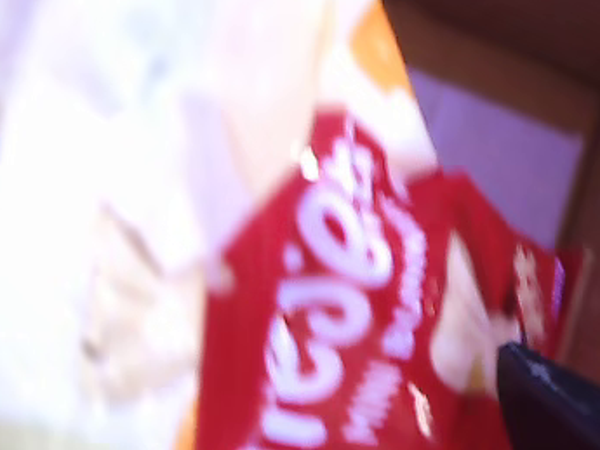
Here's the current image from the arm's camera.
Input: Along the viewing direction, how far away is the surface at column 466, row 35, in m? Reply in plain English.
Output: Maybe 0.200 meters.
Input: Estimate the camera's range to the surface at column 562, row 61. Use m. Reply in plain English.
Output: Maybe 0.199 meters.
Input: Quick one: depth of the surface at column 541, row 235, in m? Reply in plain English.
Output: That's 0.196 meters.
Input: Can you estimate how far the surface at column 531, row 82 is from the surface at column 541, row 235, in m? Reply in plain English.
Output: About 0.039 meters.
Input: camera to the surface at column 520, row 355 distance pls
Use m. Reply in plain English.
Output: About 0.129 meters.
